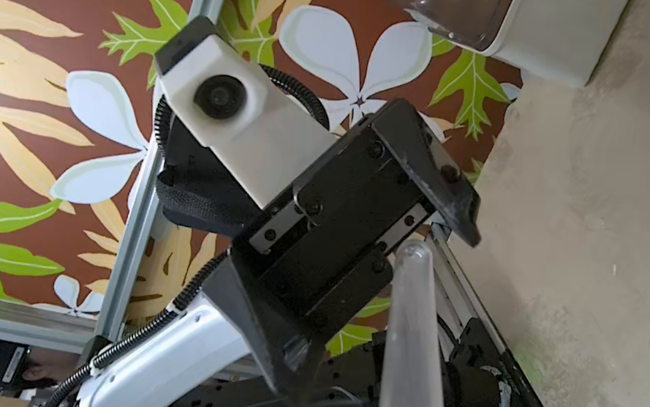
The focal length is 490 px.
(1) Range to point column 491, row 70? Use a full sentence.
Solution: Measured from the camera, point column 491, row 70 is 682 mm away.
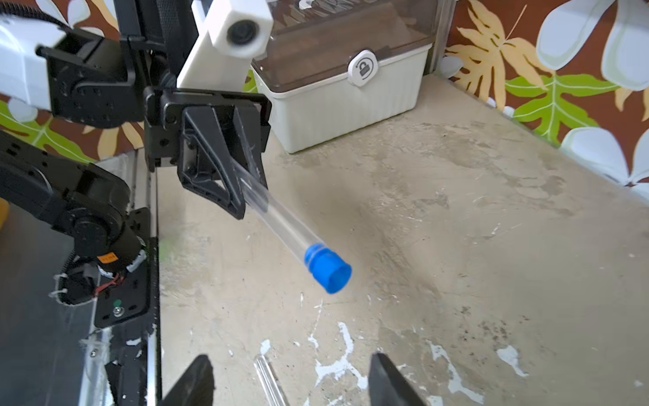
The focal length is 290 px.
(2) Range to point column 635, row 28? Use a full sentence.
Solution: Measured from the camera, point column 635, row 28 is 470 mm away.
